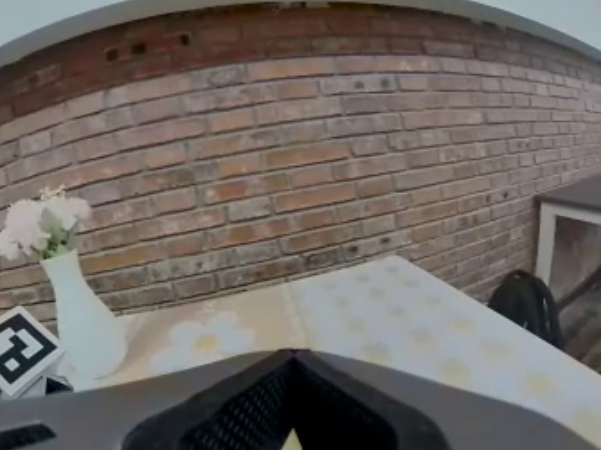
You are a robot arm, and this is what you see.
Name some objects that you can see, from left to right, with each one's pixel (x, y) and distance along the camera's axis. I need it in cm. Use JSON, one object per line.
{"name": "white vase", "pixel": [92, 339], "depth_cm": 33.9}
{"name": "black backpack", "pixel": [524, 299], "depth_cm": 81.5}

